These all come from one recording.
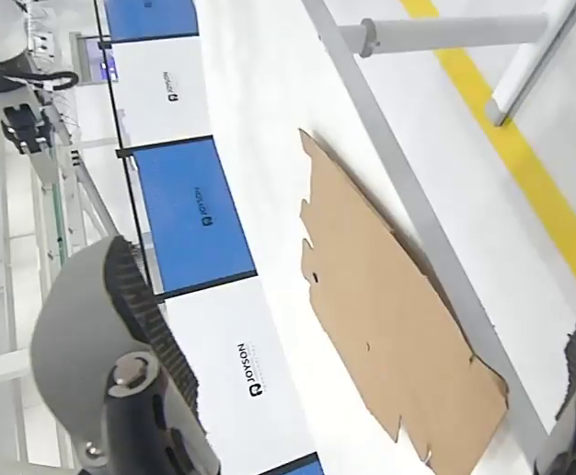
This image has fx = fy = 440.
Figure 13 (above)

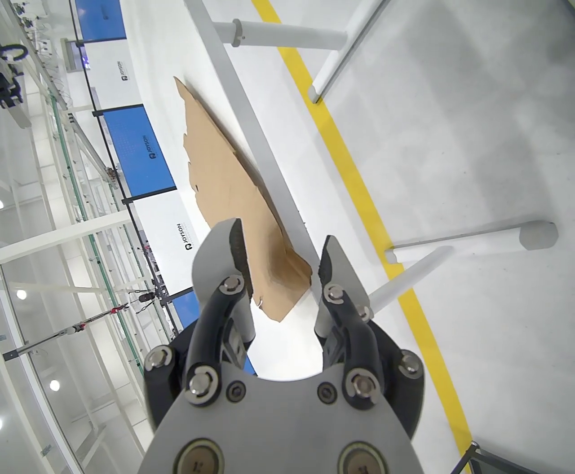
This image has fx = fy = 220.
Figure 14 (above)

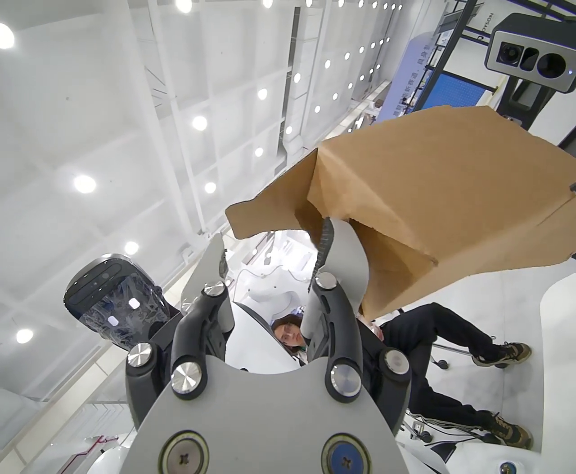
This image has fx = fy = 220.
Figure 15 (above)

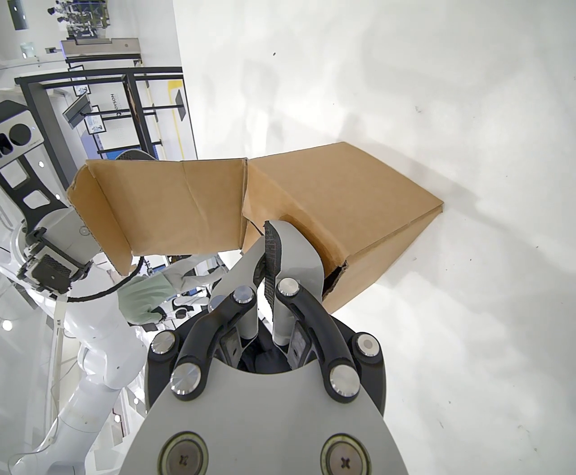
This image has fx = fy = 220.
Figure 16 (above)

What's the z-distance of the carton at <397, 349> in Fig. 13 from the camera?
0.24m

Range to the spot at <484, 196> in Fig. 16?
0.09m

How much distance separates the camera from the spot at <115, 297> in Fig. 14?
4.22m

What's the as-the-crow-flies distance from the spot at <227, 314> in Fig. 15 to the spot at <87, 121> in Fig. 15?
3.74m

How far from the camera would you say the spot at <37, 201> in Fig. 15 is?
2.62m

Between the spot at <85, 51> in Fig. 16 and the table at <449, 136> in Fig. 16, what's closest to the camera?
the table at <449, 136> in Fig. 16

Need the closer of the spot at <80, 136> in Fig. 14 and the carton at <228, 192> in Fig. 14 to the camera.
the carton at <228, 192> in Fig. 14

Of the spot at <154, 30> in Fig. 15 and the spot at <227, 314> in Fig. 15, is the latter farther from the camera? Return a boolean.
false

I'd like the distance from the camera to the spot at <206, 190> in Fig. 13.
3.98m

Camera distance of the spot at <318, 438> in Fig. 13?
0.64m

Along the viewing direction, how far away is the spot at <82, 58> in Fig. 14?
3.06m

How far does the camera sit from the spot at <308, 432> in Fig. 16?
0.05m

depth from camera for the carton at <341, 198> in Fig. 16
0.10m

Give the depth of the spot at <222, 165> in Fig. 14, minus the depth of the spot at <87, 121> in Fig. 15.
-2.45m

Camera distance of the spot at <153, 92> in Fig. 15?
2.89m

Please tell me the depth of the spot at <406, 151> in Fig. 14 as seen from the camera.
0.68m

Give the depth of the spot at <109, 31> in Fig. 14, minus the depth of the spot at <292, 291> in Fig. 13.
2.60m

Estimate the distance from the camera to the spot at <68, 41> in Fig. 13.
6.24m

